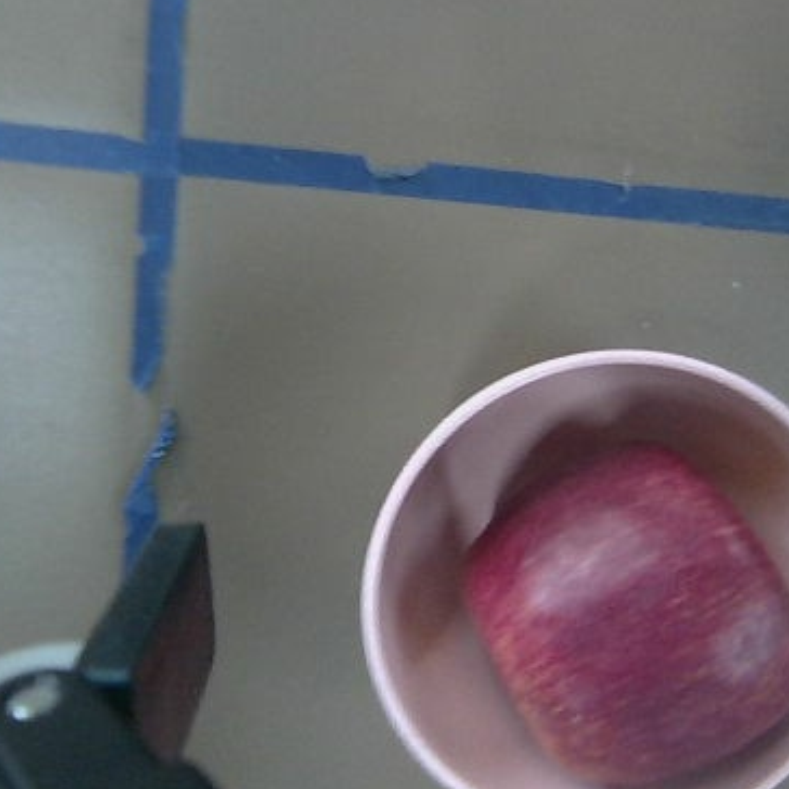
Relative to my fingers, the apple @ [640, 621] is on my right.
From the lens, the apple @ [640, 621] is about 22 cm away.
